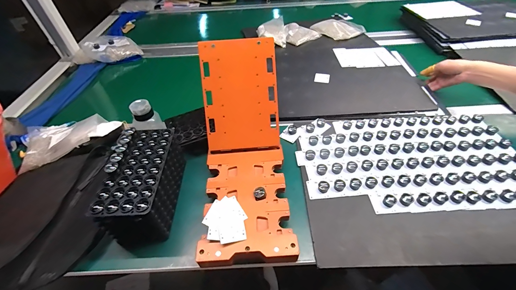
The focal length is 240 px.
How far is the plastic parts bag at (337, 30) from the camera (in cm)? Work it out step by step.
Edge pixels: (310, 26), (365, 32)
True span ≈ 23.5 cm
Apparent span = √((365 − 310)² + (32 − 26)²) = 55 px
Distance from the camera = focal length × true span / apparent span = 240 × 23.5 / 55 = 102.5 cm
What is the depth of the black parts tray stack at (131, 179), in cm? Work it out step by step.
Edge pixels: (131, 128), (131, 244)
True span ≈ 22.8 cm
Apparent span = 244 − 128 = 116 px
Distance from the camera = focal length × true span / apparent span = 240 × 22.8 / 116 = 47.2 cm
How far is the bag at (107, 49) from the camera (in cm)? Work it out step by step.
Edge pixels: (74, 55), (143, 53)
True span ≈ 27.6 cm
Apparent span = √((143 − 74)² + (55 − 53)²) = 69 px
Distance from the camera = focal length × true span / apparent span = 240 × 27.6 / 69 = 96.0 cm
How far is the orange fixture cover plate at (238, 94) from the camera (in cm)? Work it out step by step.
Edge pixels: (238, 39), (238, 149)
True span ≈ 24.3 cm
Apparent span = 149 − 39 = 110 px
Distance from the camera = focal length × true span / apparent span = 240 × 24.3 / 110 = 53.0 cm
